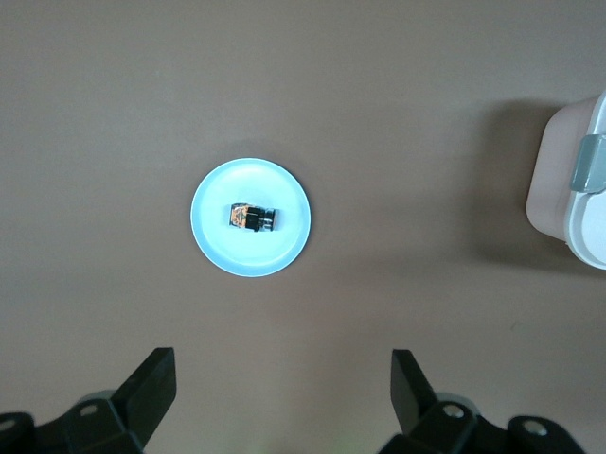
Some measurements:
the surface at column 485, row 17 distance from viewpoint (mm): 528
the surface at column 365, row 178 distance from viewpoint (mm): 573
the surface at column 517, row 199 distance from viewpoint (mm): 572
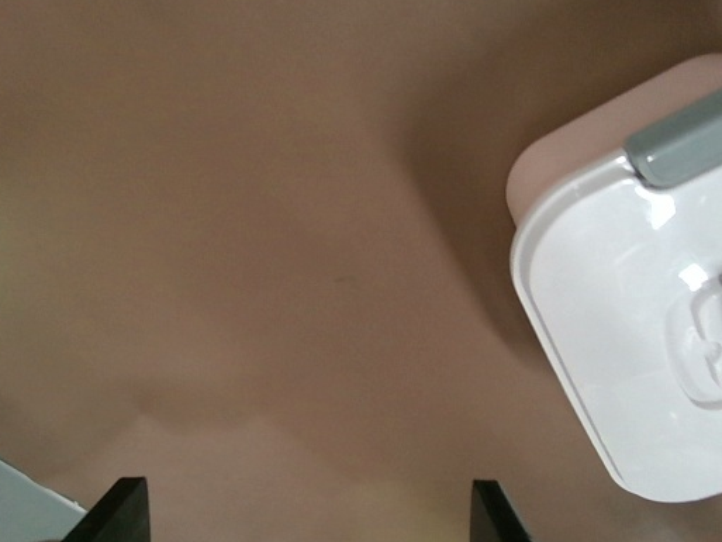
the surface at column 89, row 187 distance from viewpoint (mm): 476
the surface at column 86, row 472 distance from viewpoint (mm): 665
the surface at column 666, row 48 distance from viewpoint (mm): 421
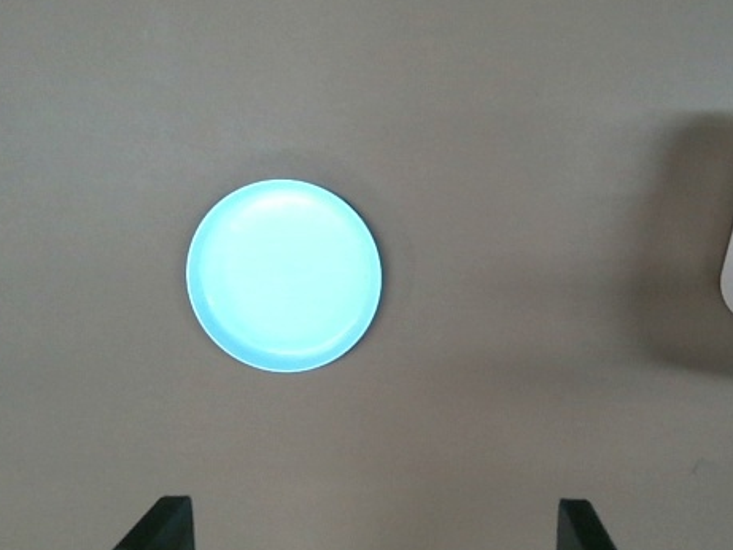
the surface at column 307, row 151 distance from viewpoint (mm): 600
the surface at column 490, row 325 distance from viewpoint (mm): 611
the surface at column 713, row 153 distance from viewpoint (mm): 579
